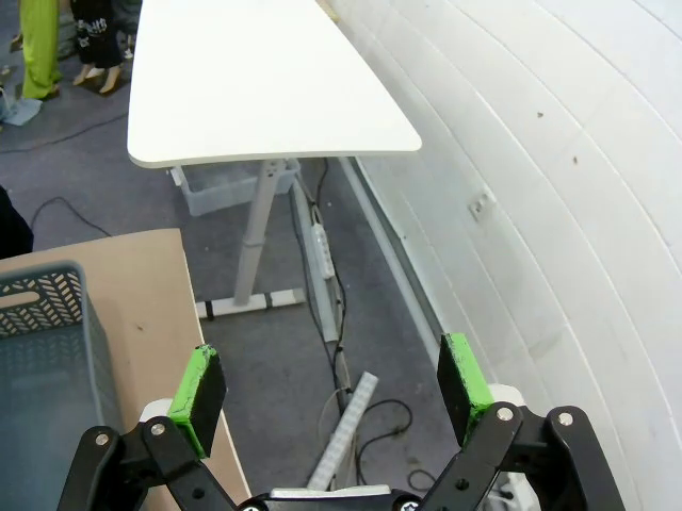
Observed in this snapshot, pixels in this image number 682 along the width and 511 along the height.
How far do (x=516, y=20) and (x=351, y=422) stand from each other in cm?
147.3

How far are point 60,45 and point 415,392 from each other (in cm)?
294.8

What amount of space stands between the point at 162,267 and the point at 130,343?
4.41 inches

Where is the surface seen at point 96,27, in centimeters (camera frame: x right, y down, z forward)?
(-137.7, -135.9, 157.9)

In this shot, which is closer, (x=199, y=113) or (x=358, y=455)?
(x=199, y=113)

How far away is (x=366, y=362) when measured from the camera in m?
1.49

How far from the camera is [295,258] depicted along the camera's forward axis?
65.03 inches

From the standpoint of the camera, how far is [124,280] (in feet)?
1.49

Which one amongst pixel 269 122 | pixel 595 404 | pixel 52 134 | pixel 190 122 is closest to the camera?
pixel 190 122

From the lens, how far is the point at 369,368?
1482 millimetres

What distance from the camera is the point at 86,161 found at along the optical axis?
155.7 cm

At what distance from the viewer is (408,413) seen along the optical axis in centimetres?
143.1

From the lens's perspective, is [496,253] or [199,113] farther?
[496,253]

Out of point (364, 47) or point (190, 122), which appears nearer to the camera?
point (190, 122)

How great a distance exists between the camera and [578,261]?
3.222ft

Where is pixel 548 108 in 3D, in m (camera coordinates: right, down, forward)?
(0.613, -0.469, 0.964)

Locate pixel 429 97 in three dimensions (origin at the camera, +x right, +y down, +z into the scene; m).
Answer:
(0.360, -0.681, 1.429)

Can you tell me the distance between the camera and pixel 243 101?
28.37 inches

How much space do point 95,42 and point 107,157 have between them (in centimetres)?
82.2

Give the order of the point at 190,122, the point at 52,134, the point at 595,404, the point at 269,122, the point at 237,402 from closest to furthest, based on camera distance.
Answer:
the point at 190,122
the point at 269,122
the point at 595,404
the point at 237,402
the point at 52,134

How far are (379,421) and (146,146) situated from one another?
3.997ft

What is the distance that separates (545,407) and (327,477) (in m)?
0.78

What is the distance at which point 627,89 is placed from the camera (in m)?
0.72
